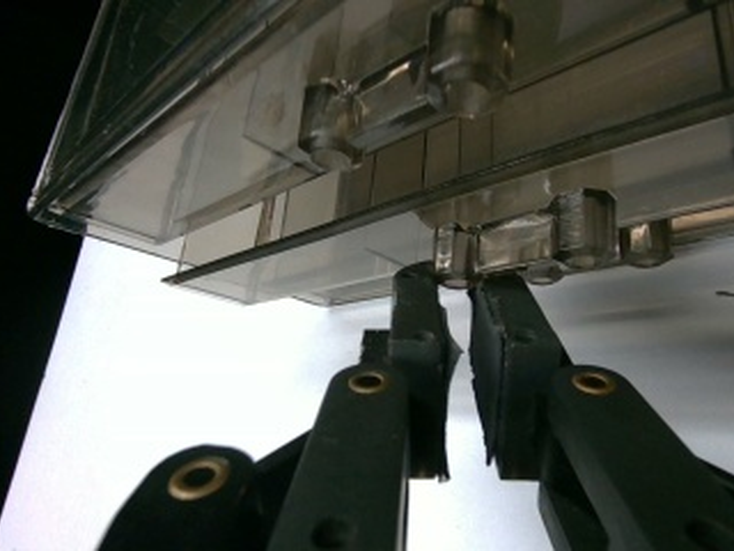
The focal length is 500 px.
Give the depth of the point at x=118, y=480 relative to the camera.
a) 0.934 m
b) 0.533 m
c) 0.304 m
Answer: c
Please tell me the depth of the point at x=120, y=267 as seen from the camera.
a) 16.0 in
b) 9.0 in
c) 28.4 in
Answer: a
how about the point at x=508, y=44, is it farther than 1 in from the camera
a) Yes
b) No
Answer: a
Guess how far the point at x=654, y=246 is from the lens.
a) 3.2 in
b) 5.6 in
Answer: a
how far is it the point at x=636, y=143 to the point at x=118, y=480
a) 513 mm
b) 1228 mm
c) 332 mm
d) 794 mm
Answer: c
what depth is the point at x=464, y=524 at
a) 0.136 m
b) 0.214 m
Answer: a
